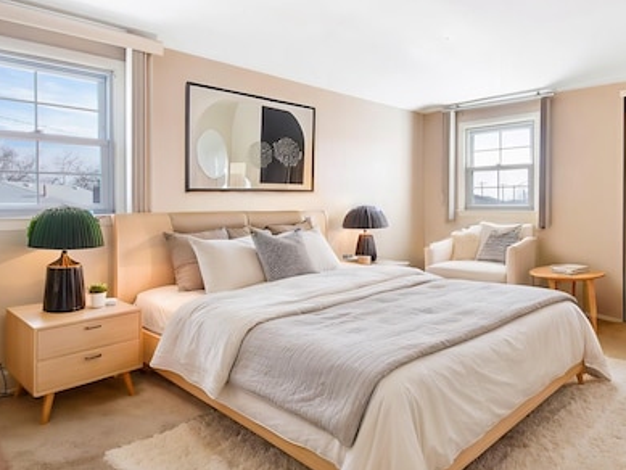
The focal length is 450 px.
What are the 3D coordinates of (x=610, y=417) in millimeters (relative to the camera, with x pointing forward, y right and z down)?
(2341, 1612, 985)

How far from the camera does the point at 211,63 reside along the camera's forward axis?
149 inches

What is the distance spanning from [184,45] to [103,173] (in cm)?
113

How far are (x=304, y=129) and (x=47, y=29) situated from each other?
2142 mm

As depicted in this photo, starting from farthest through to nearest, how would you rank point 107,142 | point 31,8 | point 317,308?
point 107,142 → point 31,8 → point 317,308

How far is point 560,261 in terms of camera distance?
4.50m

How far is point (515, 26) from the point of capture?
299 cm

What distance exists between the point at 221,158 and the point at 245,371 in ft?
7.26

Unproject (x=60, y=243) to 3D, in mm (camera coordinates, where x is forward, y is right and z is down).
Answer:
(2744, -1379, 34)

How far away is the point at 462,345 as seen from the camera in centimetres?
198

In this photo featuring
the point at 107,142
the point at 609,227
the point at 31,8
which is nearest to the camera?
the point at 31,8

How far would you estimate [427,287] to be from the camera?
2996mm

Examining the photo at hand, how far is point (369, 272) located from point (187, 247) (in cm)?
130

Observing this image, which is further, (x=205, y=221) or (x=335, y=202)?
(x=335, y=202)

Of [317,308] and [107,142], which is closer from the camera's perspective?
[317,308]

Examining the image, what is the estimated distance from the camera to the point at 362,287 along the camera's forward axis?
294 centimetres

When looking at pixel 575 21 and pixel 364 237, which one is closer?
pixel 575 21

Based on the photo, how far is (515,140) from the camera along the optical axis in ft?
16.1

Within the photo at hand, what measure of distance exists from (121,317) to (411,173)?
381cm

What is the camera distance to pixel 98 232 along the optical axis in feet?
9.45

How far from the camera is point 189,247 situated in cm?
334

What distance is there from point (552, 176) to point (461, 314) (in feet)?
9.69

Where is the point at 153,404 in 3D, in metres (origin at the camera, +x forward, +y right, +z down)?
(2.86, -0.89, 0.97)
